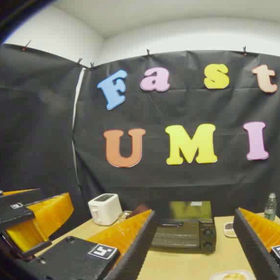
### Which sits in front relative to the camera, the spot at 224,187 or the oven located at 184,235?
the oven located at 184,235

### Work out how far the spot at 168,161 is from the camera's viewpoint. I need it in centimetres. Roughly is fine. Don't use digits.
one hundred three centimetres

### 120 centimetres — is the spot at 261,165 closer than that to the camera? (Y/N)
Y

### Could you tell me how far apart the spot at 224,187 and the oven located at 184,235 really are in centimetres? Roughly is fine. Don't use digits.
fifty-six centimetres

### How far back from the lens is the spot at 247,93 in centimetres? Roughly is fine. Don't use digits.
eighty-nine centimetres

